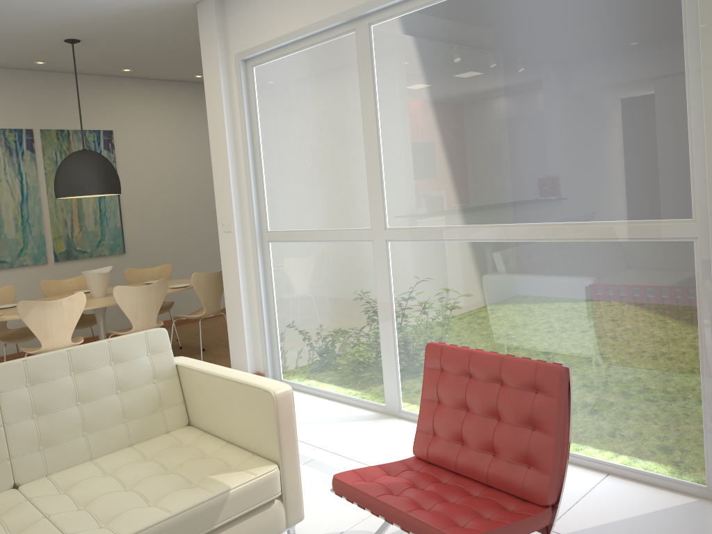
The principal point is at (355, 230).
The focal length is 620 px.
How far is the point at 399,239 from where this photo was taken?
3957 mm

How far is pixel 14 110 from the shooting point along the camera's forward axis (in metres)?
6.74

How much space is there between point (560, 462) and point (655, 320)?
3.29 feet

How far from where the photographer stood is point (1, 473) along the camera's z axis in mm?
2455

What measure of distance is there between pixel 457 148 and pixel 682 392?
1.70m

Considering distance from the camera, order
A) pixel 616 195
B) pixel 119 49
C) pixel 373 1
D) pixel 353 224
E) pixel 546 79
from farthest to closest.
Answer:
1. pixel 119 49
2. pixel 353 224
3. pixel 373 1
4. pixel 546 79
5. pixel 616 195

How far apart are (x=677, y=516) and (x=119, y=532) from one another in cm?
228

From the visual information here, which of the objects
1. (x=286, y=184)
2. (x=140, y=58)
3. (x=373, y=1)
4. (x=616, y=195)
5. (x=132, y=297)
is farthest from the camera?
(x=140, y=58)

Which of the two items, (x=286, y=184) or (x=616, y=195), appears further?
(x=286, y=184)

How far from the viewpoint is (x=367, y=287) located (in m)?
4.22

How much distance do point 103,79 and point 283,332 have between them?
4373mm

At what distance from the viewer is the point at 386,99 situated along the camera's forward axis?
3.93m

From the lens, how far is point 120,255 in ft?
24.7

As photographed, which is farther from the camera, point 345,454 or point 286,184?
point 286,184

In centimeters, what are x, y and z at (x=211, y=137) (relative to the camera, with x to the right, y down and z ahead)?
(-121, -78, 513)

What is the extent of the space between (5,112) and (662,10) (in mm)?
6497

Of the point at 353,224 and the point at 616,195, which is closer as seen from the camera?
the point at 616,195

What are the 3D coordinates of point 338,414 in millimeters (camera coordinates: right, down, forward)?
(-118, 1276, 4265)

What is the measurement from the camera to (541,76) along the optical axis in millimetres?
3166

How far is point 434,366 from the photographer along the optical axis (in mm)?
2744

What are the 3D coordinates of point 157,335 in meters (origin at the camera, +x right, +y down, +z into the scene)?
(-0.98, 0.52, 3.04)

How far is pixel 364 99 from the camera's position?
4.05 metres

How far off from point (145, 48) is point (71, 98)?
142cm
